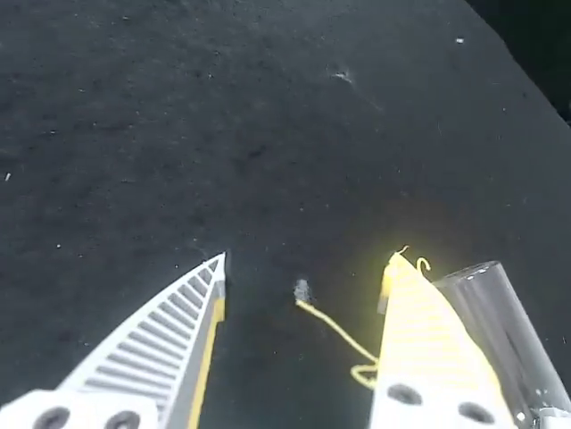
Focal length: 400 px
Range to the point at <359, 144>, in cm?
It's 25.1 centimetres away.
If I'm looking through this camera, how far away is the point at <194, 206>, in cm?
Its depth is about 19.3 centimetres.
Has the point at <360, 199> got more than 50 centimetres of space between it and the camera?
no
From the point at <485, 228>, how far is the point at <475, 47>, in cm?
Approximately 17.9 centimetres.
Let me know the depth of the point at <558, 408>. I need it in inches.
It's roughly 7.7 inches from the lens.
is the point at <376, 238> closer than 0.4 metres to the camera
yes
